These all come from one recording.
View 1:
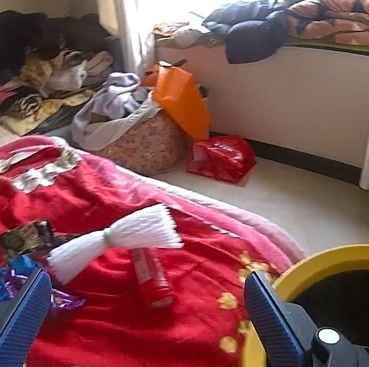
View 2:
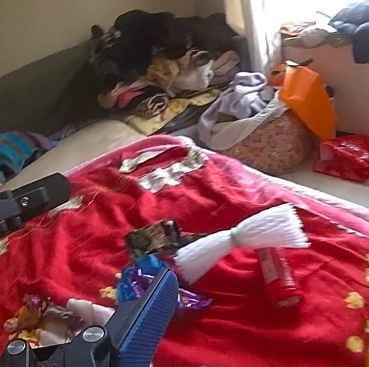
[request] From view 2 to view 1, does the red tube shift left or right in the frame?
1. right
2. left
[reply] 2.
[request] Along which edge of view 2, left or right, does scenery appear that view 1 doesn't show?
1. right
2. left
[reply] 2.
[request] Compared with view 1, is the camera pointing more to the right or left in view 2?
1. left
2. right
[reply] 1.
